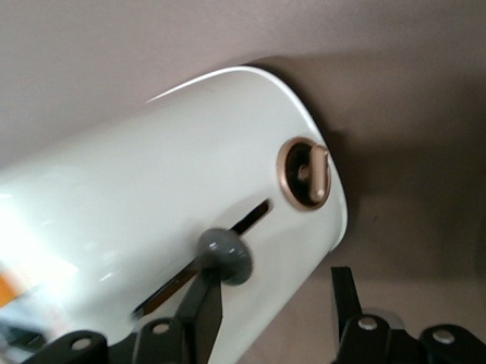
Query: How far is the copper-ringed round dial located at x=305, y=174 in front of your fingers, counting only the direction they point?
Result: 5.9 cm
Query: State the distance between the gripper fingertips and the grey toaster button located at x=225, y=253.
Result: 2.2 cm
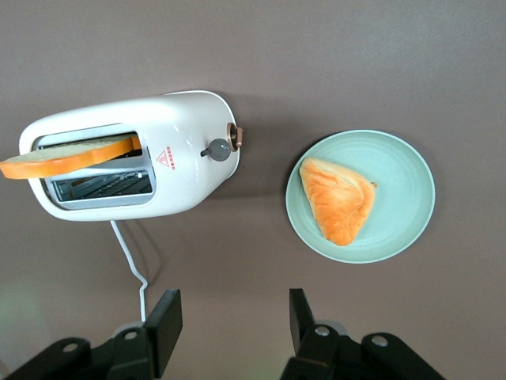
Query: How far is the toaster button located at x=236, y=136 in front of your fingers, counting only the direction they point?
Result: 27.1 cm
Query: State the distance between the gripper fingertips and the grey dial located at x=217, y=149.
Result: 19.3 cm
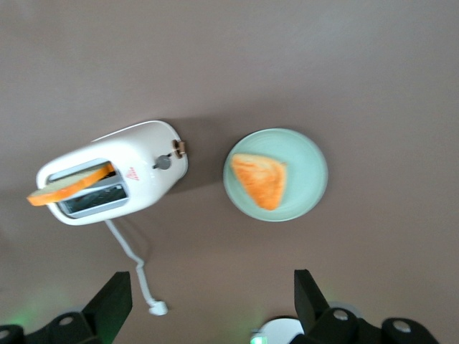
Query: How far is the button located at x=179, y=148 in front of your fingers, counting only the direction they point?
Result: 39.2 cm
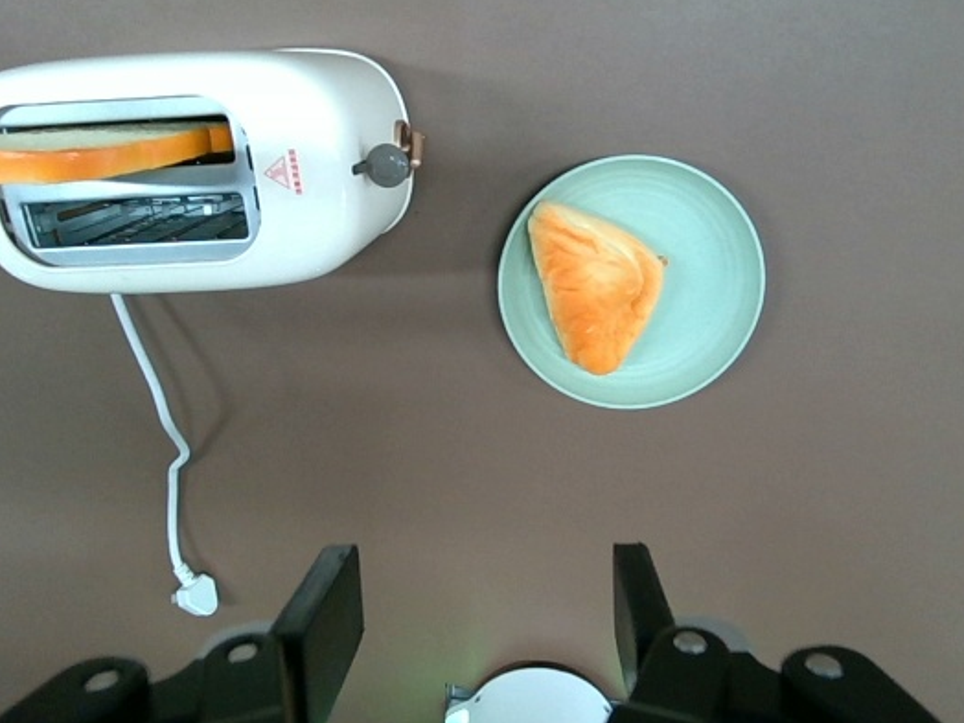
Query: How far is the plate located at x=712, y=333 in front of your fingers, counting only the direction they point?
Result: 40.4 cm
